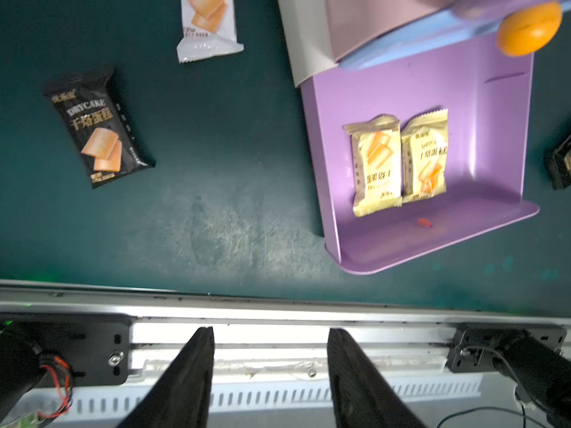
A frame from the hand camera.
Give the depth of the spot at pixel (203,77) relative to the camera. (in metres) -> 0.199
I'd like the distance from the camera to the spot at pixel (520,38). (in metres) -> 0.140
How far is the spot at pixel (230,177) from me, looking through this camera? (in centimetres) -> 22.4
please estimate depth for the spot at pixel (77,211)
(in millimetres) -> 202
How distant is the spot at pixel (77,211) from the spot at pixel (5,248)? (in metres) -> 0.068
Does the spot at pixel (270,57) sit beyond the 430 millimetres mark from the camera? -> No.
